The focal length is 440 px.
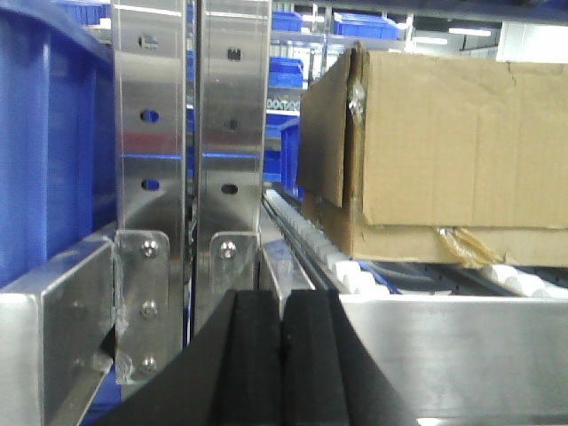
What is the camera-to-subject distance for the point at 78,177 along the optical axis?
0.334 m

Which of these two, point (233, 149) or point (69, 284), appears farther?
point (233, 149)

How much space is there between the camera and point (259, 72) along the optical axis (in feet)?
1.086

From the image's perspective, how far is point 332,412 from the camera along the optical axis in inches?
2.73

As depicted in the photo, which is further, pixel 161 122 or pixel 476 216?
pixel 476 216

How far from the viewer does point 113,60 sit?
0.312 metres

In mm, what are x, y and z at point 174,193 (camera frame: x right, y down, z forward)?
(-72, 0, 320)

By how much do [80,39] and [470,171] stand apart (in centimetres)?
35.8

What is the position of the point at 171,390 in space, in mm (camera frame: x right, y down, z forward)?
(-17, 33, 73)

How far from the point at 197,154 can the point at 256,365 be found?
258 mm

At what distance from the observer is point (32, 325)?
0.683ft

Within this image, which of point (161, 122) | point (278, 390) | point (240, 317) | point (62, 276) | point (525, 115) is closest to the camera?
point (278, 390)

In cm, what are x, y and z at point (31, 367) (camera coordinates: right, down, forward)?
(-11.4, 8.3, 20.8)

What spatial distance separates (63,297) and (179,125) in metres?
0.141

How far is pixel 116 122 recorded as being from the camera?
317 mm

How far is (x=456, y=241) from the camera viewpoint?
43.7 cm

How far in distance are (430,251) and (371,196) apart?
0.295ft

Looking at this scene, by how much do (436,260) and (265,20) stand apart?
283 millimetres

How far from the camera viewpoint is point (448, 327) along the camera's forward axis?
23.8cm

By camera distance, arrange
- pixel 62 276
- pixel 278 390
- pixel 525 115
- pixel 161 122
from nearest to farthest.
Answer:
pixel 278 390, pixel 62 276, pixel 161 122, pixel 525 115

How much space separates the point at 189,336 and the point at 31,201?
194 mm

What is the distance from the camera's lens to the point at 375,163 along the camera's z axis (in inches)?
15.96

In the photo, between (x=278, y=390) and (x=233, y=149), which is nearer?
(x=278, y=390)
